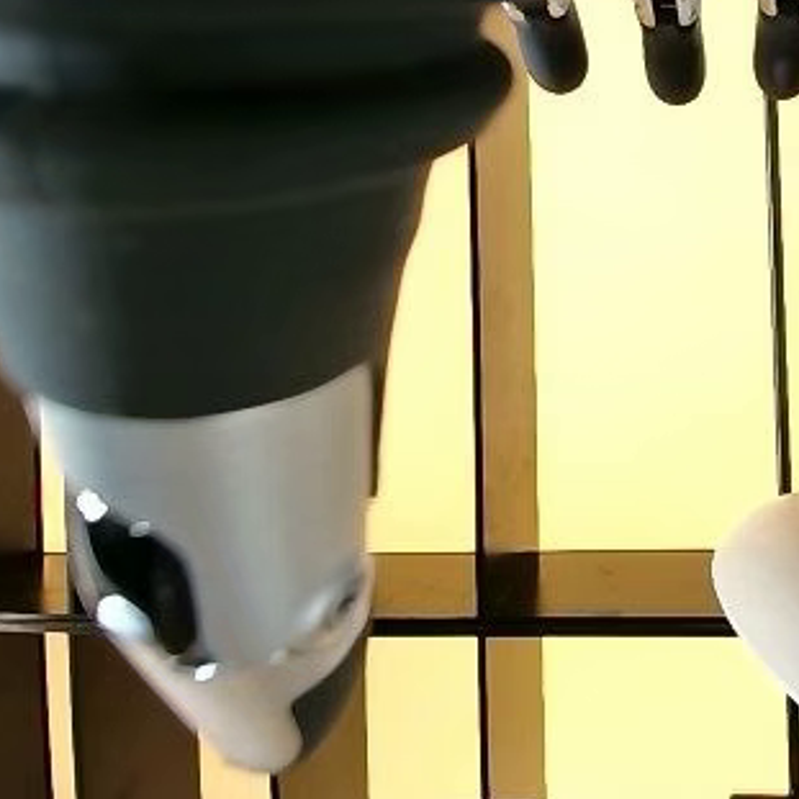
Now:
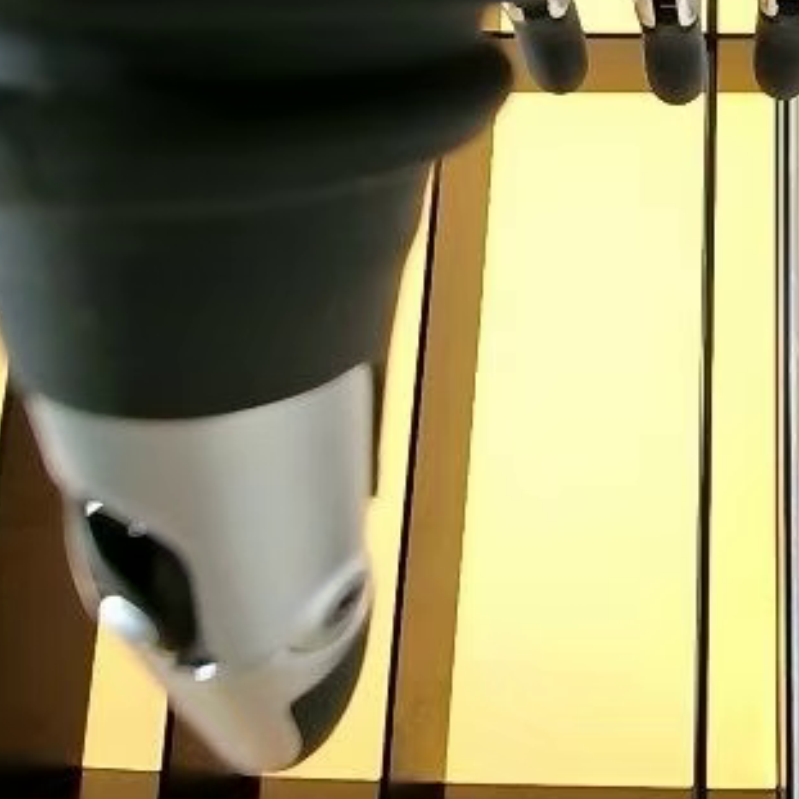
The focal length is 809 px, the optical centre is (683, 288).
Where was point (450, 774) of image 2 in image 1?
[543, 543]
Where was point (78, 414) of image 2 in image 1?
on the gripper
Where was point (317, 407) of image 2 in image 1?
on the gripper
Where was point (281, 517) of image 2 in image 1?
on the gripper
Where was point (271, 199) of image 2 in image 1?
on the gripper
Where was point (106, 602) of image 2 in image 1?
on the gripper
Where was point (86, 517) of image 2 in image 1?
on the gripper
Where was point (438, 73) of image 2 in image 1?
on the gripper
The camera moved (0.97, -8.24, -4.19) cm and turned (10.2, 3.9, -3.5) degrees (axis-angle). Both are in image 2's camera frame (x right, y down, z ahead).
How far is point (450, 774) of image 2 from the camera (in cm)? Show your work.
Match in image 1: (543, 543)
Lens distortion: small
Without the rotation = (543, 543) rotated by (-10.2, -3.9, 3.5) degrees = (451, 706)
Parallax in y = 706 - 774 = -68 px
Pixels from centre = 706 - 288 = 418 px
Depth = (focal length * move down - pixels from centre * move ahead) / parallax = (809 * (-8.24) - 418 * (-4.19)) / (-68) = (-6666.16 - (-1751.42)) / (-68) = -4914.74 / (-68) = 72.3 cm
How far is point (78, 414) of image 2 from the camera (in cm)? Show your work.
Match in image 1: it moves with the camera, so can't triangulate
Depth ~ 5.5 cm
